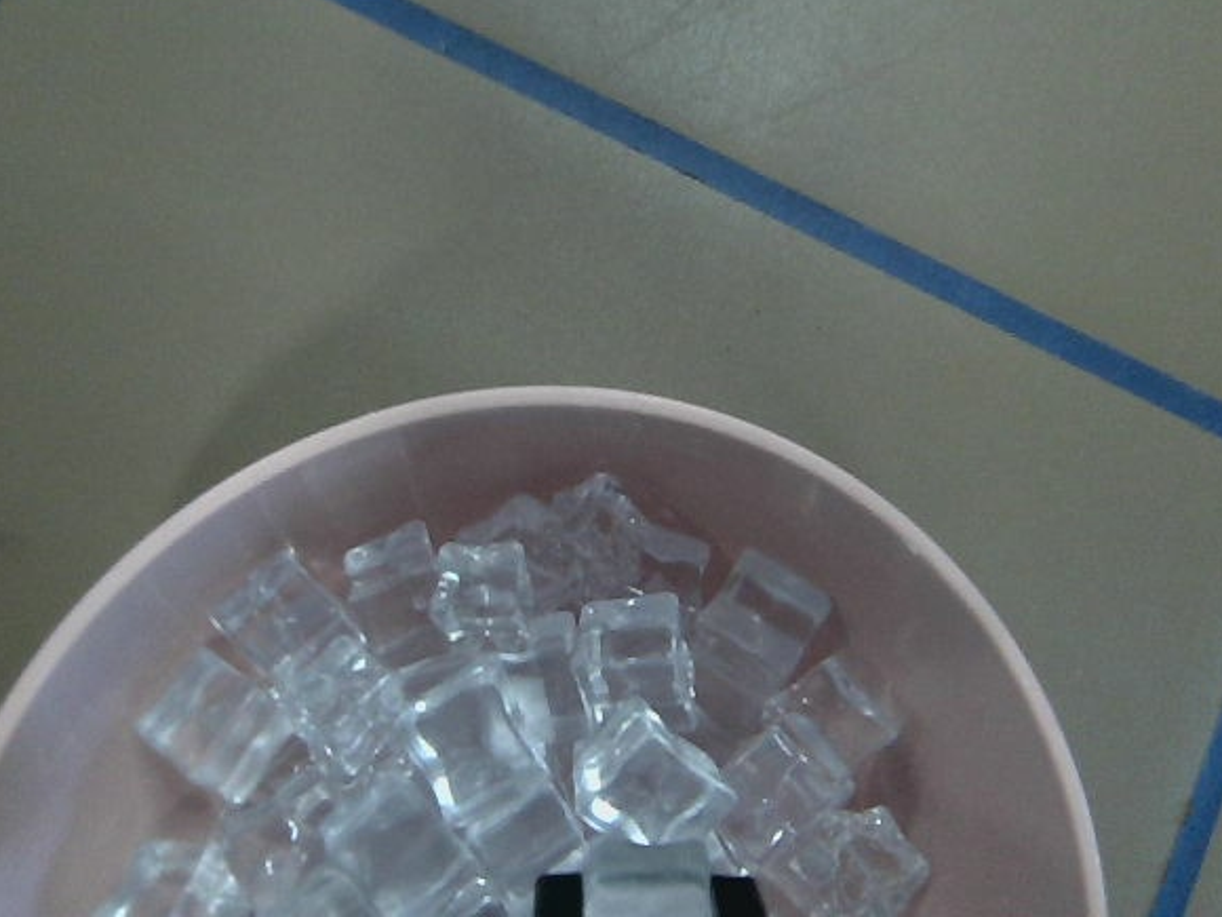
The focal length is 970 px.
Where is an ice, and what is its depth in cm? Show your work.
Pixel: (647, 785)
Edge pixels: (588, 739), (702, 836)
Span in the image = √((702 − 588)² + (836 − 739)²) = 150 px
Real span ≈ 3.2 cm
Distance from the camera = focal length × real span / span in the image = 970 × 3.2 / 150 = 20.7 cm
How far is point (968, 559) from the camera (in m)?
0.28
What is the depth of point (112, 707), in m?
0.19
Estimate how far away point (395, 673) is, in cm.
20.6
